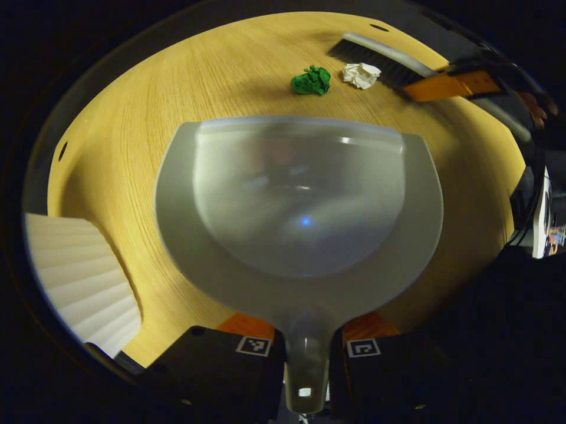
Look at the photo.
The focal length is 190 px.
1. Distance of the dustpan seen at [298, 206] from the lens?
About 16.1cm.
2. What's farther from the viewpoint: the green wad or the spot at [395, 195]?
The green wad.
